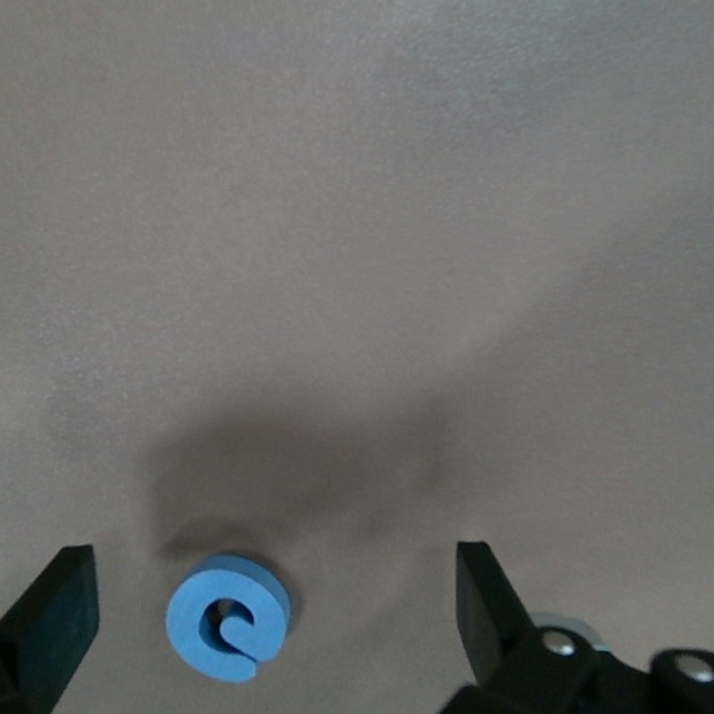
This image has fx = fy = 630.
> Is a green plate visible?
no
> Can you see a blue letter?
yes
